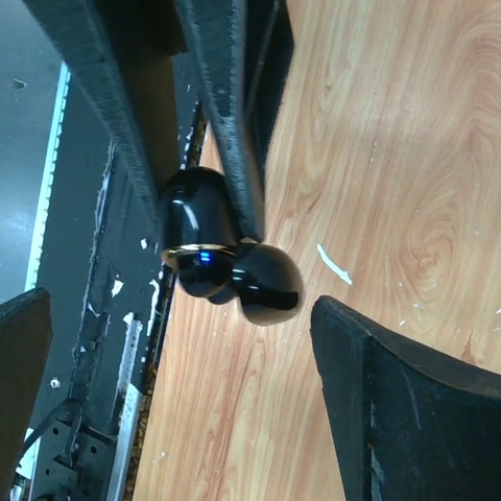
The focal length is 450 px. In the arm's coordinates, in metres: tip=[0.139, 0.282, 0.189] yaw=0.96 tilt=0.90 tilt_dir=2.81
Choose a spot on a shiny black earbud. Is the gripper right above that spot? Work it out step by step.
Shiny black earbud: at (229, 268)
Going straight down, the gripper lands at: (274, 266)
Error right in the picture ≈ 0.022 m (measured in the arm's xy plane; from this camera angle, the point appears left of the landing spot)
Error up in the picture ≈ 0.013 m
Picture right, in the arm's axes = (cos(yaw), sin(yaw)) = (cos(0.96), sin(0.96)) = (0.574, 0.819)
Picture up, in the arm's axes = (-sin(yaw), cos(yaw)) = (-0.819, 0.574)
Move = error right × picture right + error up × picture up = 0.022 × (0.574, 0.819) + 0.013 × (-0.819, 0.574) = (0.002, 0.025) m
Target = tip + move = (0.139, 0.282) + (0.002, 0.025) = (0.141, 0.307) m
Length of the move = √(0.002² + 0.025²) = 0.025 m
Lined up (within 0.02 m)? 0.025 ≥ 0.02, so no
